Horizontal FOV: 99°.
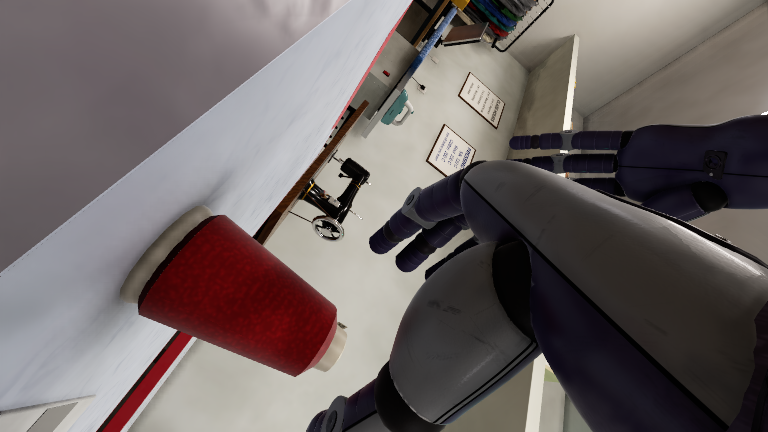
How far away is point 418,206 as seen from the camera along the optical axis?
0.559 feet

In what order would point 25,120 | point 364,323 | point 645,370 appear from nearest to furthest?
point 645,370 < point 25,120 < point 364,323

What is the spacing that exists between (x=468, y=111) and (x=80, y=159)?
344.8cm

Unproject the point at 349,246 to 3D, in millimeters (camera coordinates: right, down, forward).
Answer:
(-213, 188, 2050)

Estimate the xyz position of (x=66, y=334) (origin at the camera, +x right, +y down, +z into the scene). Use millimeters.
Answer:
(-129, 48, 135)

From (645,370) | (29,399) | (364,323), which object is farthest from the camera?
(364,323)

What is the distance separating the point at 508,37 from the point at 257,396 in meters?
4.115

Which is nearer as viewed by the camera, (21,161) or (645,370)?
(645,370)

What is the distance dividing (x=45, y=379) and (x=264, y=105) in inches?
6.22

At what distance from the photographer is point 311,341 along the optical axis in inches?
7.08

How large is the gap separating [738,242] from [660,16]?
265.2 cm

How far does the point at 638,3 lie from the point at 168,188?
15.526 ft

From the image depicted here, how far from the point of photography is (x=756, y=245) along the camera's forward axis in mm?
1967

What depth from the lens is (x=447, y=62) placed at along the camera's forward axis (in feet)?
11.195

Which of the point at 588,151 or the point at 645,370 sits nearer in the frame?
the point at 645,370

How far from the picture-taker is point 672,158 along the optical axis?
0.271m

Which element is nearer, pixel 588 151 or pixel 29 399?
pixel 29 399

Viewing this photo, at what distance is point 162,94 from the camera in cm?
10.0

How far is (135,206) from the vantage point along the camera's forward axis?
4.55 inches

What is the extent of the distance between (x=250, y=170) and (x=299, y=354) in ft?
0.440

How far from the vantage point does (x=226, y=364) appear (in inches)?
59.57

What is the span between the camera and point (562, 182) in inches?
3.53

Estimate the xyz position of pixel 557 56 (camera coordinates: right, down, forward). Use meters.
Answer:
(1.983, -1.823, 3.791)
